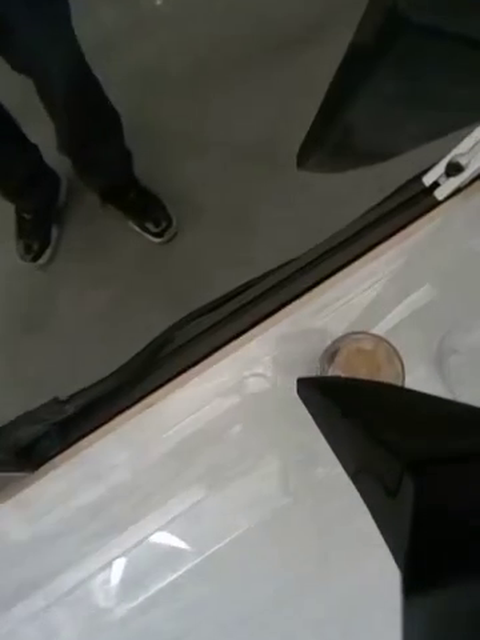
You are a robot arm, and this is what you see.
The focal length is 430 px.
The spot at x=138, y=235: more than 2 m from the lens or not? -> no
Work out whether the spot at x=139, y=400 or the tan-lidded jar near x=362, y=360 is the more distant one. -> the spot at x=139, y=400
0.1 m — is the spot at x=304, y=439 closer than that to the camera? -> no
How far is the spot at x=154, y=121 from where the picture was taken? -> 1.284 m
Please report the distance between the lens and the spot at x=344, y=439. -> 0.077 m
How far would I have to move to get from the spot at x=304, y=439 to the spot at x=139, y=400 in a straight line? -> 0.100 m
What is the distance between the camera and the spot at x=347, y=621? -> 0.227 m
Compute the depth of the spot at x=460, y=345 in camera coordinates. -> 0.257 m
